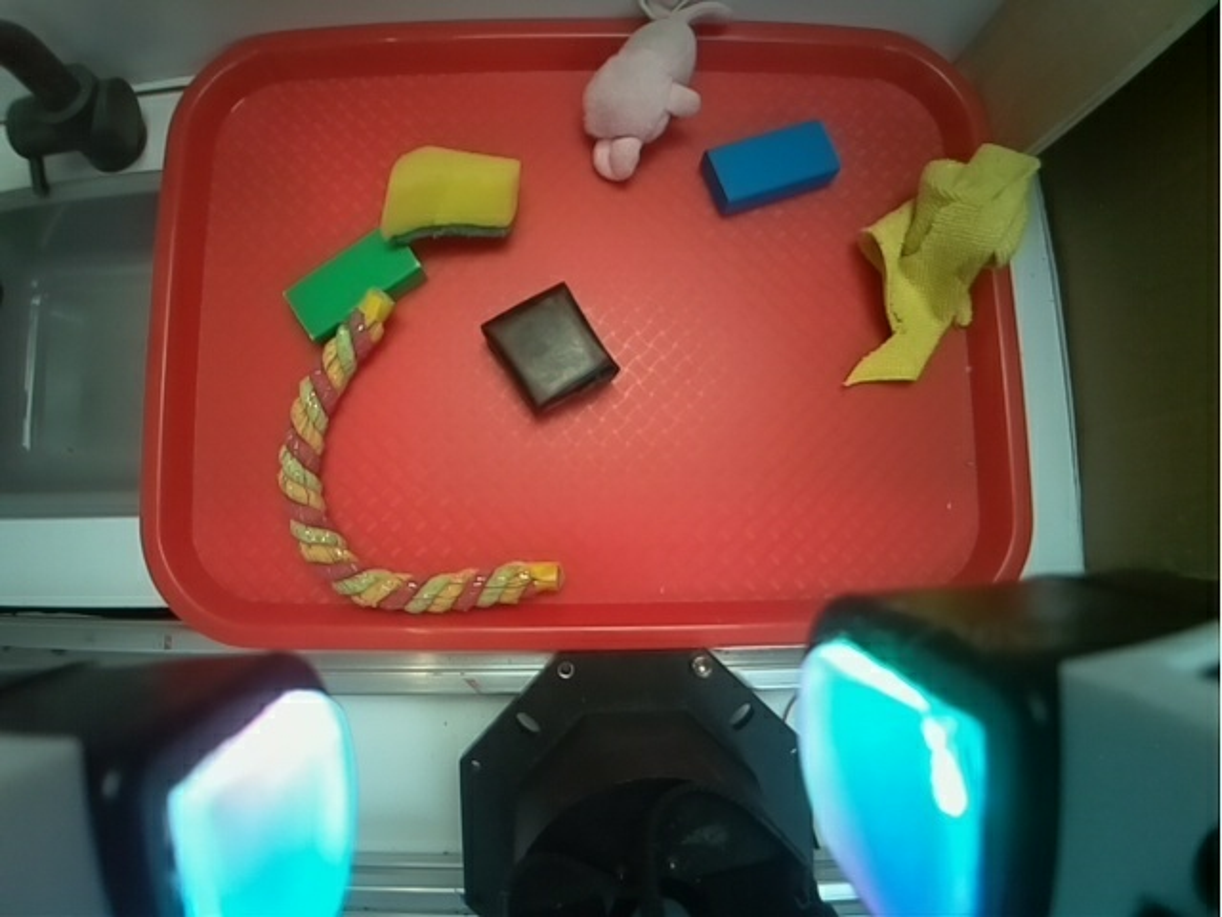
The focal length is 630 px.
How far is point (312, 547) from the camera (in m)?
0.293
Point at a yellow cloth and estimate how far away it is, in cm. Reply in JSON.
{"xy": [940, 260], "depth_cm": 29.0}
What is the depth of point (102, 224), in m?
0.324
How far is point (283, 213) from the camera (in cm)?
32.0
